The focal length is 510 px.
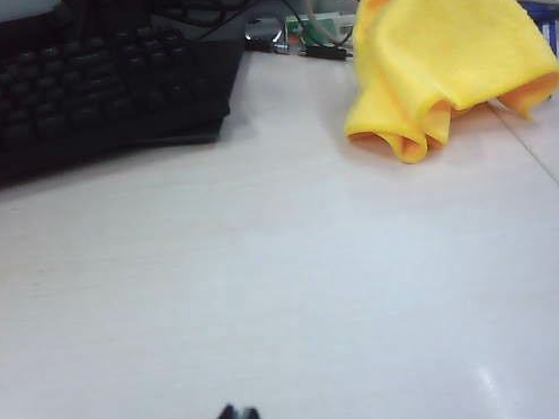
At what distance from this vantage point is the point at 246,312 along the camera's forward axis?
274 mm

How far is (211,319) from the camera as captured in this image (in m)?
0.272

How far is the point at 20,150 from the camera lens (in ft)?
1.201

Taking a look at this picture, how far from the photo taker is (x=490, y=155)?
37.9 cm

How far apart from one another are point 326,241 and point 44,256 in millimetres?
175

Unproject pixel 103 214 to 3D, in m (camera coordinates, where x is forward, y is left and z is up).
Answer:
(0.352, 0.120, -0.003)

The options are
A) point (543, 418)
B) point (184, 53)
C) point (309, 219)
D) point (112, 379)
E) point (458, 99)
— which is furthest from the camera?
point (184, 53)

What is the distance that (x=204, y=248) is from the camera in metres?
0.318

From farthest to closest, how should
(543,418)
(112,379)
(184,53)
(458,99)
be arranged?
(184,53), (458,99), (112,379), (543,418)

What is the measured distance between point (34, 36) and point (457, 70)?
0.414 meters

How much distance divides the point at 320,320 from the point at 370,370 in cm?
3.8

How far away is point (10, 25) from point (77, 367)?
0.411 metres

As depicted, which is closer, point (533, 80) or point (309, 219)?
point (309, 219)

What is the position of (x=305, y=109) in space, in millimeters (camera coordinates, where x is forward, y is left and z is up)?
(456, -24, 89)

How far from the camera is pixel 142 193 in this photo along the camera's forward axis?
1.211ft

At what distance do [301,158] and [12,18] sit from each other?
0.353m

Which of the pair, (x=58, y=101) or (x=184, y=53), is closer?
(x=58, y=101)

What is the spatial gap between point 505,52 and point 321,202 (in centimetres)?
19.2

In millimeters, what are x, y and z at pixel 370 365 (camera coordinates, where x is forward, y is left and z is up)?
(243, -43, -74)

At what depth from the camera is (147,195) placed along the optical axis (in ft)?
1.201

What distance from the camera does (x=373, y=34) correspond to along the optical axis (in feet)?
1.247

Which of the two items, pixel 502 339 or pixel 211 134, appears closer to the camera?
pixel 502 339

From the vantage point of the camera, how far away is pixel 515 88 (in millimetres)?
405
